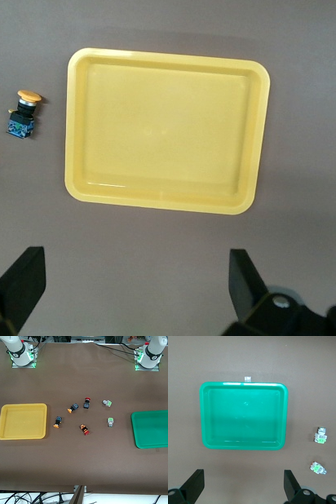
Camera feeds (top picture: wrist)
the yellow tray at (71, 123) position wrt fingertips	left by 14.0cm, up by 4.7cm and forward by 38.3cm
